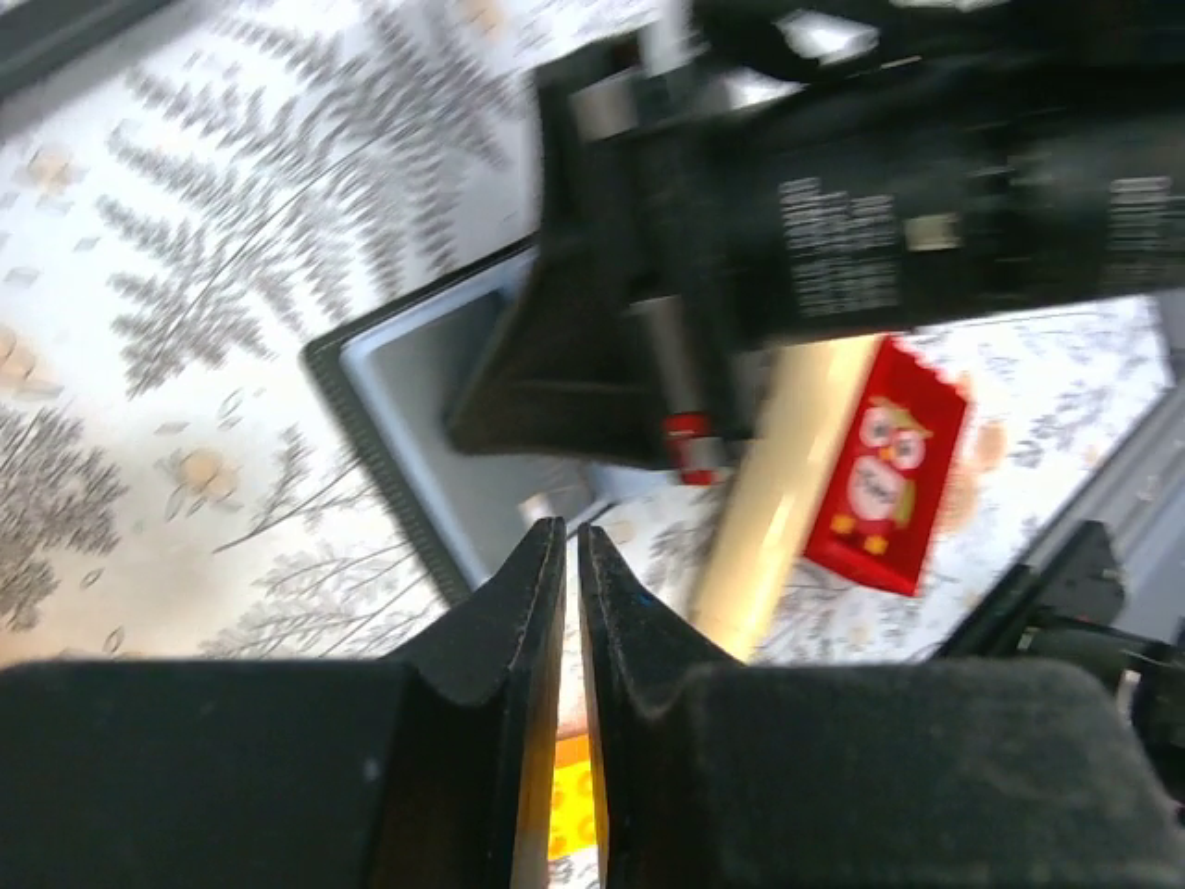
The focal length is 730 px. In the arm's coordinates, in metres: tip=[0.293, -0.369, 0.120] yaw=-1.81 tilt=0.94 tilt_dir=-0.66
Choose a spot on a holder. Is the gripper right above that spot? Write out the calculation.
Holder: at (399, 389)
Spot straight below the gripper: (422, 492)
Offset right in the image ≈ -0.008 m
Offset up in the image ≈ 0.034 m
Image right, in the arm's axes = (cos(yaw), sin(yaw)) = (cos(-1.81), sin(-1.81)) = (-0.237, -0.972)
Image up, in the arm's axes = (-sin(yaw), cos(yaw)) = (0.972, -0.237)
Move = offset right · image right + offset up · image up = -0.008 · (-0.237, -0.972) + 0.034 · (0.972, -0.237) = (0.035, 0.000) m
Target = tip + move = (0.293, -0.369) + (0.035, 0.000) = (0.328, -0.369) m
Length of the move = √(0.035² + 0.000²) = 0.035 m
Lined up (within 0.02 m)? 0.035 ≥ 0.02, so no
